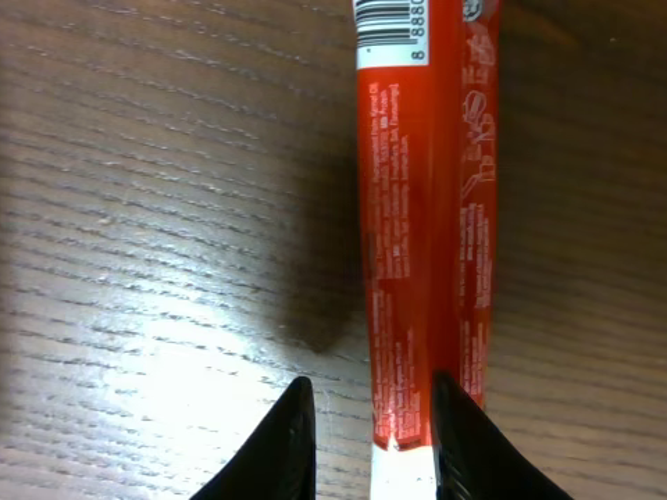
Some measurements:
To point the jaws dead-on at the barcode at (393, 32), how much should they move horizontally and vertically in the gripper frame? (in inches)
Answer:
Right 0.2 inches / up 2.9 inches.
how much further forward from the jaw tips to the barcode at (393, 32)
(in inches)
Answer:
0.7 inches.
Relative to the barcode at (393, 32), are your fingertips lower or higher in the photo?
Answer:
Lower.
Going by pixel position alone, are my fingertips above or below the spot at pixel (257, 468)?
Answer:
Above.
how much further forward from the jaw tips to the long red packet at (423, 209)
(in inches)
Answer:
0.4 inches.
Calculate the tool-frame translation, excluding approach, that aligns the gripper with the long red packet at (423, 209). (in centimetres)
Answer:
Right 1.2 centimetres / up 4.2 centimetres.
